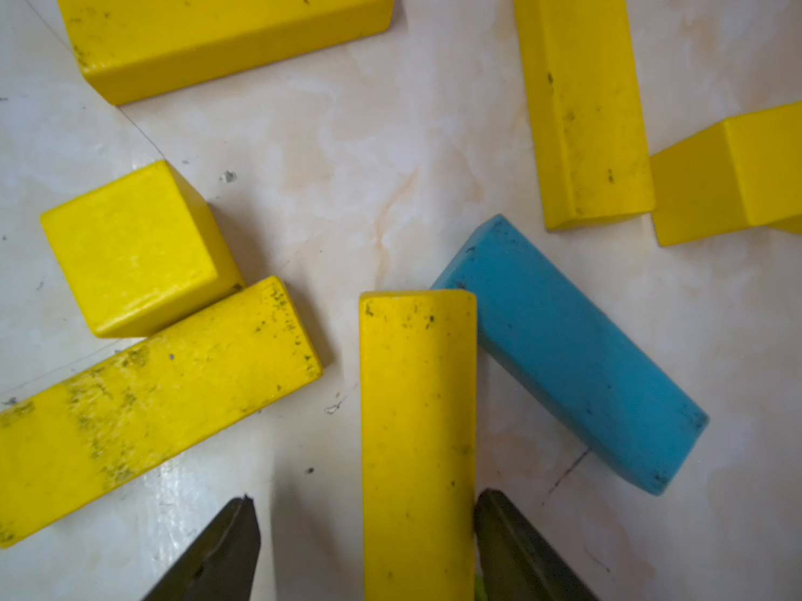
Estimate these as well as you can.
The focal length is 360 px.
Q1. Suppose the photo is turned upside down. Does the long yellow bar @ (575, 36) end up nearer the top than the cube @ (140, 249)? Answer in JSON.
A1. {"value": "no"}

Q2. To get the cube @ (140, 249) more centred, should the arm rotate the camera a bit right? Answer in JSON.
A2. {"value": "no"}

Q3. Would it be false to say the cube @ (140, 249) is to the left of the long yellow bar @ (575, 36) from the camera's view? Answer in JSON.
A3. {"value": "no"}

